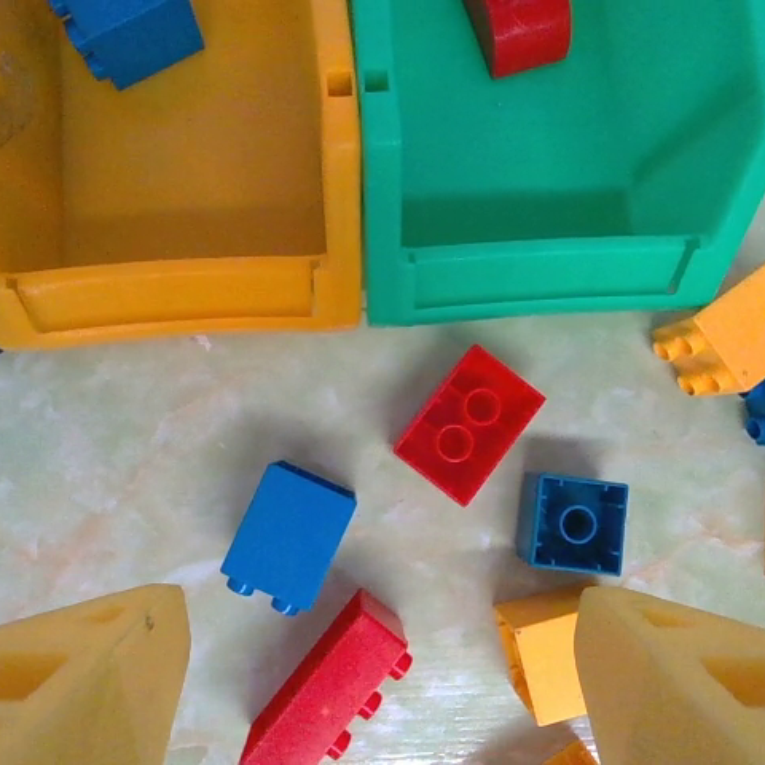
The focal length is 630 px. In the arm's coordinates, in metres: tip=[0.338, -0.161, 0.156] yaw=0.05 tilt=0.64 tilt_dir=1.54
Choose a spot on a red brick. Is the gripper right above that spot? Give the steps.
Red brick: at (515, 29)
Where the gripper would land: (360, 510)
Offset right in the picture: about 0.056 m
Offset up in the picture: about 0.177 m
Picture right, in the arm's axes = (cos(yaw), sin(yaw)) = (cos(0.05), sin(0.05)) = (0.999, 0.050)
Picture up, in the arm's axes = (-sin(yaw), cos(yaw)) = (-0.050, 0.999)
Move = offset right * picture right + offset up * picture up = 0.056 * (0.999, 0.050) + 0.177 * (-0.050, 0.999) = (0.047, 0.180) m
Goal = tip + move = (0.338, -0.161) + (0.047, 0.180) = (0.385, 0.019) m
Distance to move = sqrt(0.047^2 + 0.180^2) = 0.186 m
Lined up (within 0.02 m)? 0.186 >= 0.02, so no
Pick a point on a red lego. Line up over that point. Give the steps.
Red lego: at (335, 690)
Where the gripper would land: (360, 510)
Offset right in the picture: about -0.008 m
Offset up in the picture: about -0.055 m
Picture right, in the arm's axes = (cos(yaw), sin(yaw)) = (cos(0.05), sin(0.05)) = (0.999, 0.050)
Picture up, in the arm's axes = (-sin(yaw), cos(yaw)) = (-0.050, 0.999)
Move = offset right * picture right + offset up * picture up = -0.008 * (0.999, 0.050) + (-0.055) * (-0.050, 0.999) = (-0.005, -0.055) m
Goal = tip + move = (0.338, -0.161) + (-0.005, -0.055) = (0.333, -0.216) m
Distance to move = sqrt((-0.005)^2 + (-0.055)^2) = 0.055 m
Lined up before moving (within 0.02 m)? 0.055 >= 0.02, so no
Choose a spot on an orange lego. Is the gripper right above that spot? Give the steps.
Orange lego: at (550, 651)
Where the gripper would land: (360, 510)
Offset right in the picture: about 0.062 m
Offset up in the picture: about -0.043 m
Picture right, in the arm's axes = (cos(yaw), sin(yaw)) = (cos(0.05), sin(0.05)) = (0.999, 0.050)
Picture up, in the arm's axes = (-sin(yaw), cos(yaw)) = (-0.050, 0.999)
Move = offset right * picture right + offset up * picture up = 0.062 * (0.999, 0.050) + (-0.043) * (-0.050, 0.999) = (0.064, -0.040) m
Goal = tip + move = (0.338, -0.161) + (0.064, -0.040) = (0.402, -0.201) m
Distance to move = sqrt(0.064^2 + (-0.040)^2) = 0.075 m
Lined up (within 0.02 m)? 0.075 >= 0.02, so no
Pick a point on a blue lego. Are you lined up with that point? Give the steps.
Blue lego: at (287, 536)
Where the gripper would land: (360, 510)
Offset right in the picture: about -0.023 m
Offset up in the picture: about -0.007 m
Picture right, in the arm's axes = (cos(yaw), sin(yaw)) = (cos(0.05), sin(0.05)) = (0.999, 0.050)
Picture up, in the arm's axes = (-sin(yaw), cos(yaw)) = (-0.050, 0.999)
Move = offset right * picture right + offset up * picture up = -0.023 * (0.999, 0.050) + (-0.007) * (-0.050, 0.999) = (-0.023, -0.008) m
Goal = tip + move = (0.338, -0.161) + (-0.023, -0.008) = (0.315, -0.169) m
Distance to move = sqrt((-0.023)^2 + (-0.008)^2) = 0.024 m
Lined up (within 0.02 m)? 0.024 >= 0.02, so no
